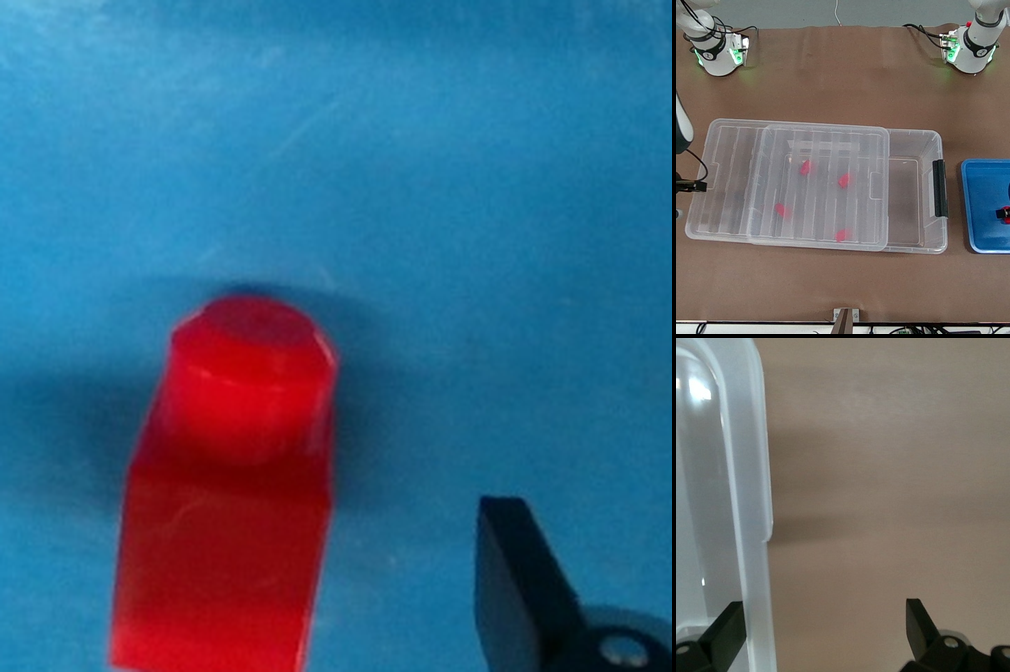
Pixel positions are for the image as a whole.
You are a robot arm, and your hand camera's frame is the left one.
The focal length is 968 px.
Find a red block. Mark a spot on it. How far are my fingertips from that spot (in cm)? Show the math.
Where the fingertips would meet: pixel (218, 562), depth ≈ 16.4 cm
Red block: pixel (220, 538), depth ≈ 14.3 cm
Ahead = object depth − fingertip depth = 14.3 − 16.4 = -2.1 cm
Right of the fingertips ≈ 0.2 cm
Down from the fingertips ≈ -1.2 cm
Total distance = √(ahead² + right² + down²) = √((-2.1)² + 0.2² + (-1.2)²) = 2.4 cm
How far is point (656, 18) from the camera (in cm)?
14.7
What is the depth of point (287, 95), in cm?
15.3
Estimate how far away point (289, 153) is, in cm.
15.6
